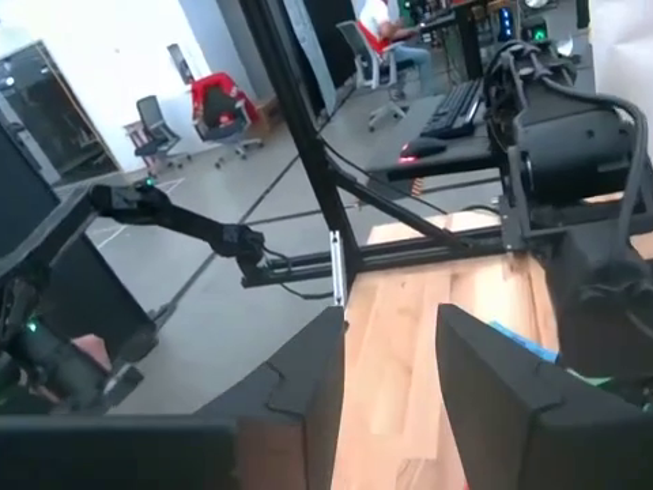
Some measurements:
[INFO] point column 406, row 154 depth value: 117.4 centimeters
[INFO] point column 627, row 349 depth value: 23.2 centimeters
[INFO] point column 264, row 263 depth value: 100.2 centimeters
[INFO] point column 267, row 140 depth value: 528.1 centimeters
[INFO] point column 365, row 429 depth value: 59.0 centimeters
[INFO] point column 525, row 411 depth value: 6.2 centimeters
